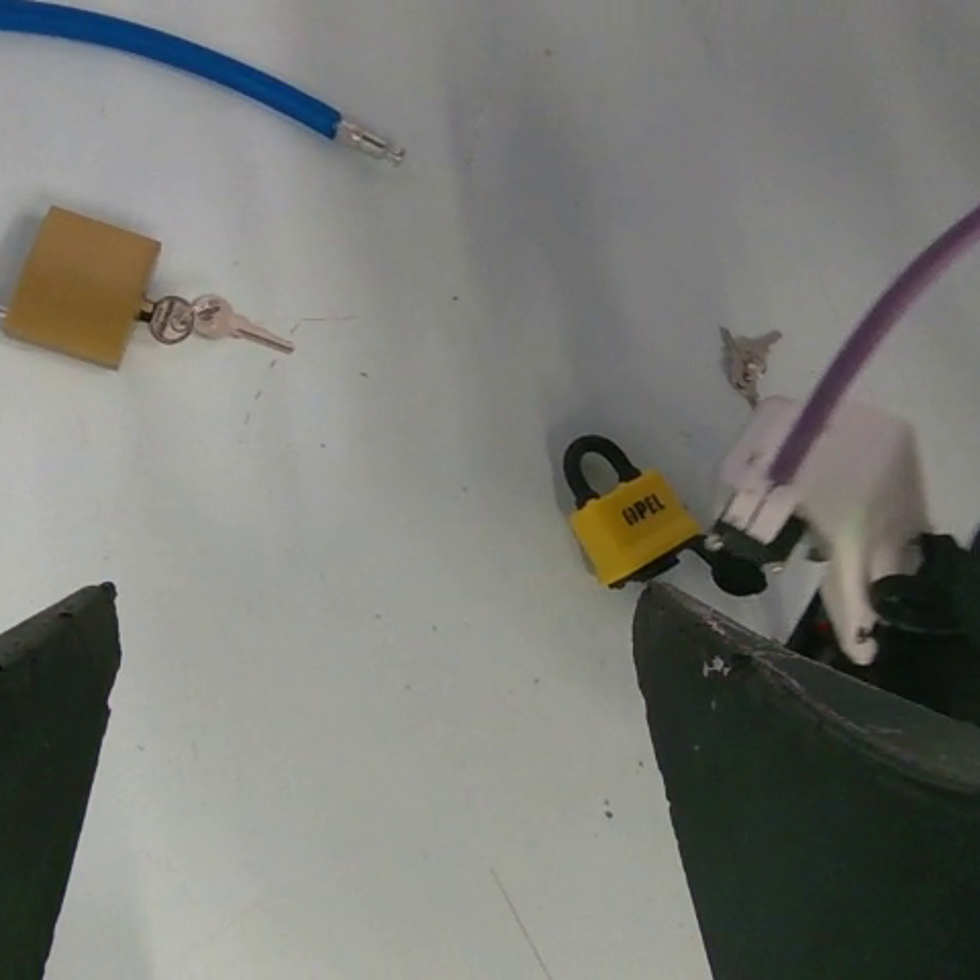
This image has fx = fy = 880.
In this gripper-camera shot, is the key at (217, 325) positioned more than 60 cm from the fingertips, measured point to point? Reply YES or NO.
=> NO
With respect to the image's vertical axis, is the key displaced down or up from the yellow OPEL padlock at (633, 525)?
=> Up
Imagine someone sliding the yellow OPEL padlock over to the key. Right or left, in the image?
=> Left
